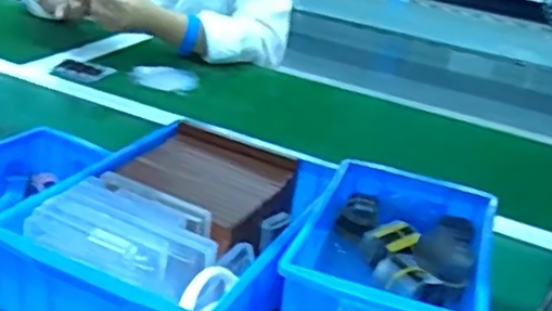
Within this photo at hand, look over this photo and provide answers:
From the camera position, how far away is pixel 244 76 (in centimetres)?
117.3

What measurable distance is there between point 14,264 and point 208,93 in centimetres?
61.2

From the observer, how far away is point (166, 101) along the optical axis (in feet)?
3.56

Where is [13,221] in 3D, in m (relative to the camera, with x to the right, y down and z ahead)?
(-0.208, 0.053, 0.549)

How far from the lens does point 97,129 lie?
1208mm

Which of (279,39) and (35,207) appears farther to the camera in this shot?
(279,39)

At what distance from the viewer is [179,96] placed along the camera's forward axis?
1092 millimetres

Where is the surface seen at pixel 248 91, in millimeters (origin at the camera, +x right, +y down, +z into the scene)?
(-44, -102, 1122)

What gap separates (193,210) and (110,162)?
0.388ft

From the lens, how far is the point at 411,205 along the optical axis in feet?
2.01

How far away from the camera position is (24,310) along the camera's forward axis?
54.8 centimetres

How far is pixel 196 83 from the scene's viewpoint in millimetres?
1129

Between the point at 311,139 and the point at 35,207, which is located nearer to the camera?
the point at 35,207

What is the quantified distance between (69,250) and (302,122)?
58.5 cm

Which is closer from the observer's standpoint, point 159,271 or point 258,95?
point 159,271

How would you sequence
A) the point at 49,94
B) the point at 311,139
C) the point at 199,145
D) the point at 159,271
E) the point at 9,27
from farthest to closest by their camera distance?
the point at 9,27, the point at 49,94, the point at 311,139, the point at 199,145, the point at 159,271

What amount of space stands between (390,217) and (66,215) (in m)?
0.27

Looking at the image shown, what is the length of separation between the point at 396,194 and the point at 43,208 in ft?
0.98

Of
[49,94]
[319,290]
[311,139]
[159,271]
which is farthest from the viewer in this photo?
[49,94]

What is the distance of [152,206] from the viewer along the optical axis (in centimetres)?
59.0

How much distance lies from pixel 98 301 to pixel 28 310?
0.08 m

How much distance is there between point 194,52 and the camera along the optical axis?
3.995ft

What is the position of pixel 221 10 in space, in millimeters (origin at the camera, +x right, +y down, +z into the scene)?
(-105, -279, 1352)
